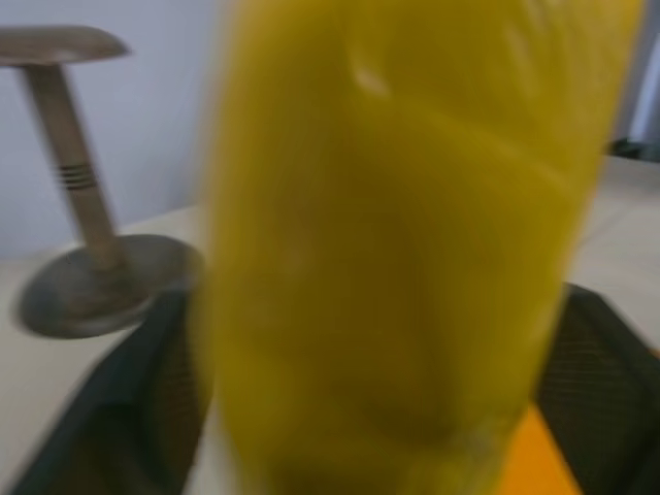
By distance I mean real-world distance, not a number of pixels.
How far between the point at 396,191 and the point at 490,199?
0.046ft

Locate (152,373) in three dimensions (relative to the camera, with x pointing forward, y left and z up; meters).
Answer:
(0.062, 0.027, -0.019)

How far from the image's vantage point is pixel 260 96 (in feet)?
0.205

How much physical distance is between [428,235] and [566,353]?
0.121ft

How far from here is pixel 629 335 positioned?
6.6cm

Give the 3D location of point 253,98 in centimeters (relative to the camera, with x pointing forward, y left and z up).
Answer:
(6.3, 1.2, 2.3)

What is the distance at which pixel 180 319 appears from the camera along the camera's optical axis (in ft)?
0.237

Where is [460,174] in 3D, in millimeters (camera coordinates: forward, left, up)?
(61, -20, 11)

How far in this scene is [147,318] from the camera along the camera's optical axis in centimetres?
7.3

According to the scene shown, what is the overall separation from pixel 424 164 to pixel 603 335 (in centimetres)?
4.2

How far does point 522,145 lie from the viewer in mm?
60

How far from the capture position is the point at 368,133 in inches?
2.37

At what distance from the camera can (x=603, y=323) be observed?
69 millimetres

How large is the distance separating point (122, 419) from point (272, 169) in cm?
4.3

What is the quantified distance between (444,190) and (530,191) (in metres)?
0.013

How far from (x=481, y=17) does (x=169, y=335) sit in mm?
69

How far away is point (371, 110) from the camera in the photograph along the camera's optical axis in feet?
0.197

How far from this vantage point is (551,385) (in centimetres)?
7.7
